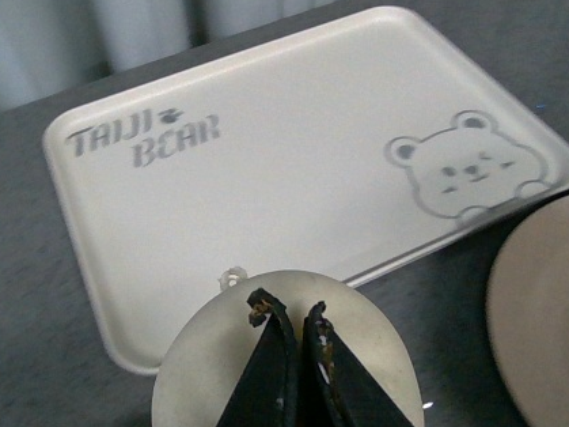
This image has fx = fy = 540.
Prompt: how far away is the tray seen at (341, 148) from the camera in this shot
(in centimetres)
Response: 45.8 cm

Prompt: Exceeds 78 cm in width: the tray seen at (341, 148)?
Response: no

